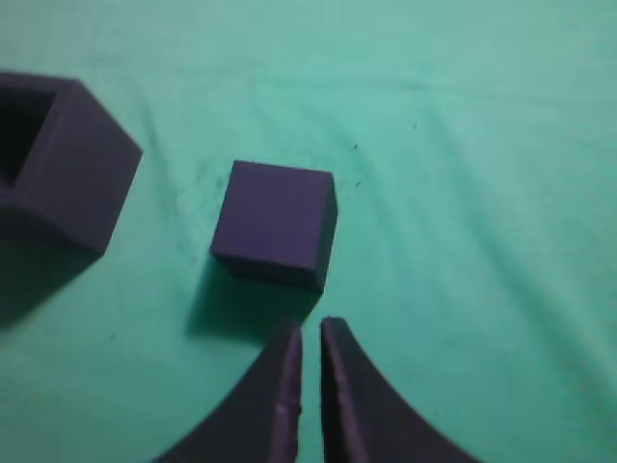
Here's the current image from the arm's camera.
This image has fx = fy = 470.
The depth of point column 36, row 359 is 27.7 cm.
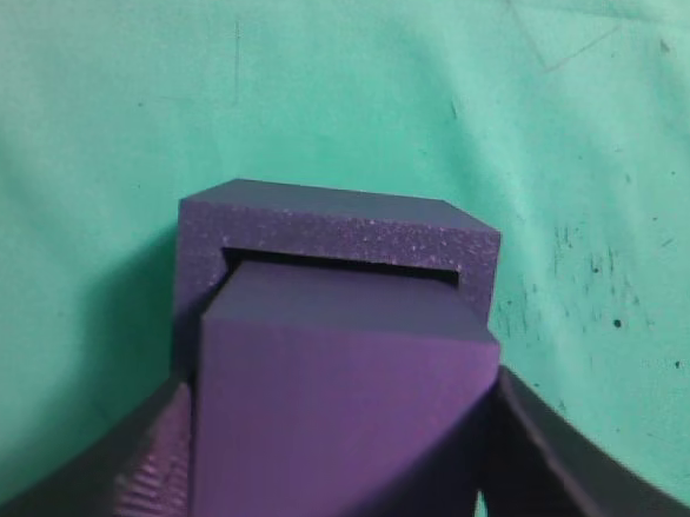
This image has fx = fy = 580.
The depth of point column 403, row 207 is 17.5 cm.
